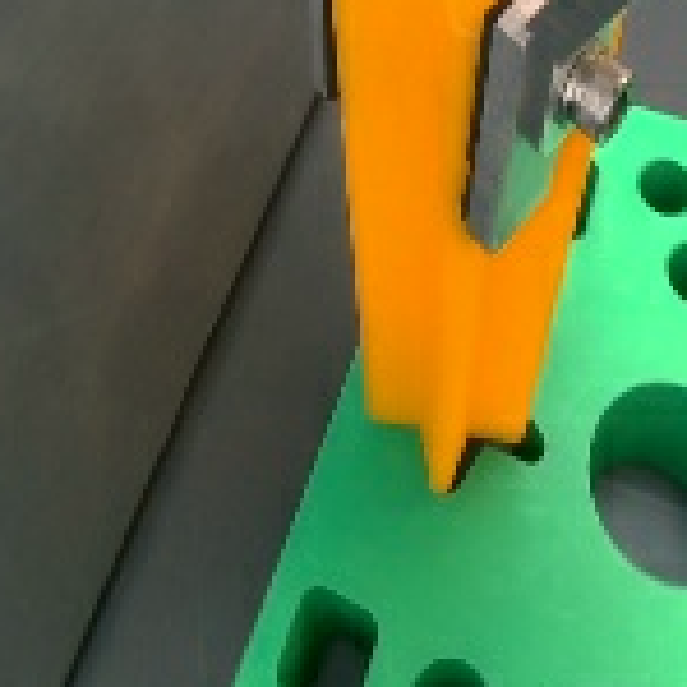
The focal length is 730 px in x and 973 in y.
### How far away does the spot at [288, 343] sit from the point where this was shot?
0.327 meters

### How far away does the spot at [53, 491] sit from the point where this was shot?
0.279 meters

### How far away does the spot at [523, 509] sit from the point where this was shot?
0.232 meters

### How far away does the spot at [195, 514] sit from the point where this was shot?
0.302 meters

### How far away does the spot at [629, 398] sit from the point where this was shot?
0.246 meters

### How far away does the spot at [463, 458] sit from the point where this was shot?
0.244 meters

